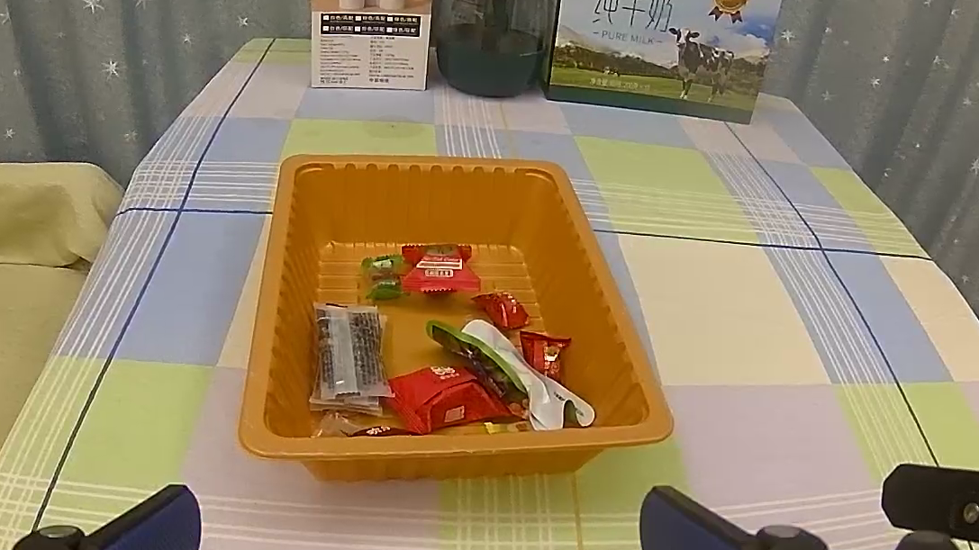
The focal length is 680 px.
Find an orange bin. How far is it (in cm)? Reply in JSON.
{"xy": [340, 211], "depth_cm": 50.8}
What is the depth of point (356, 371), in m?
0.397
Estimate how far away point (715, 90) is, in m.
0.737
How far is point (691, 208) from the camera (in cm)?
60.1
